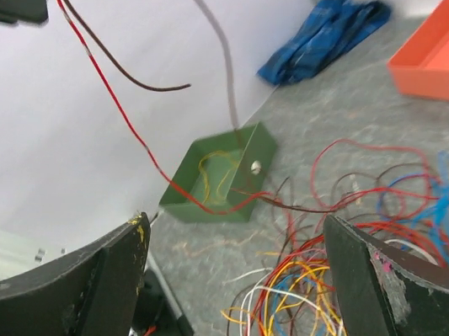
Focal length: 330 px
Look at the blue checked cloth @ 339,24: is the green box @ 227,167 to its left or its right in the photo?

Left

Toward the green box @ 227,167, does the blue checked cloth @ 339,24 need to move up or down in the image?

Down

